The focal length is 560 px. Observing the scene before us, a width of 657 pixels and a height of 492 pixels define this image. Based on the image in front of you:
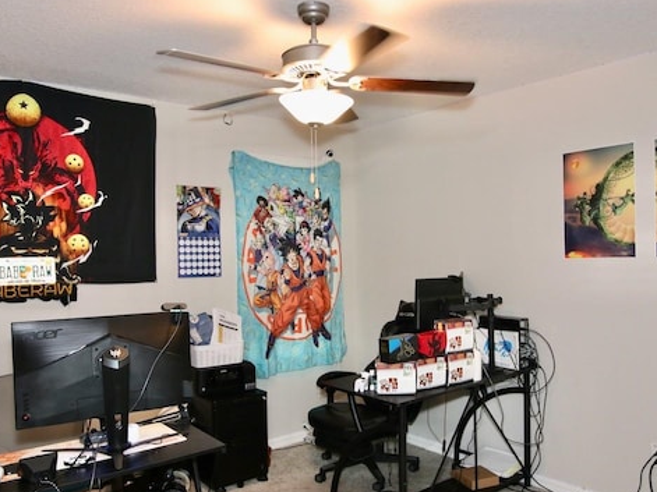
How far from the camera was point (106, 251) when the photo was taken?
3.57m

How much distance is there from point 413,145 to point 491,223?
92cm

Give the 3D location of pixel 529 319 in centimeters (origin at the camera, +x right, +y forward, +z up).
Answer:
(127, 345, -47)

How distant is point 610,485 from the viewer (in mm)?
3038

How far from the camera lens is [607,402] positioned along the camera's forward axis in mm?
3064

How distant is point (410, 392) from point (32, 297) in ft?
7.41

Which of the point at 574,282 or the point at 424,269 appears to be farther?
the point at 424,269

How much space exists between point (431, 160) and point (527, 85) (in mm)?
857

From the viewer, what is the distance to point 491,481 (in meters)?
3.22

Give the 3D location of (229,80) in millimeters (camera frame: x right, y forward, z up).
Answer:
(-585, 3349, 983)

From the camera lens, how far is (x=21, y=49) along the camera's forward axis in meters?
2.84

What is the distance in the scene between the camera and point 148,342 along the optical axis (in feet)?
7.47

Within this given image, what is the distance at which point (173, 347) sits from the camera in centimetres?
232

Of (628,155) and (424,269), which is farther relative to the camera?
(424,269)

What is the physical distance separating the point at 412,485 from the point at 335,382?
904 millimetres

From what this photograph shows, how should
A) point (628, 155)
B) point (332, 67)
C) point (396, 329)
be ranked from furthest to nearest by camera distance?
point (396, 329) → point (628, 155) → point (332, 67)

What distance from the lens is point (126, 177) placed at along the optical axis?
12.0 ft

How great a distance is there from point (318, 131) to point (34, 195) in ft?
7.15

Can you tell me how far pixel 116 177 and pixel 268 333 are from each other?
1.55 m

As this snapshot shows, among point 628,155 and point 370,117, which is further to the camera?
point 370,117

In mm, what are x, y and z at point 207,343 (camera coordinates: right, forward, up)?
(-790, 3639, -639)

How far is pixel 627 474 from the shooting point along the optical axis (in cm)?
297

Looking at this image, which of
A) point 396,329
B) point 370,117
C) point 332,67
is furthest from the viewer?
point 370,117
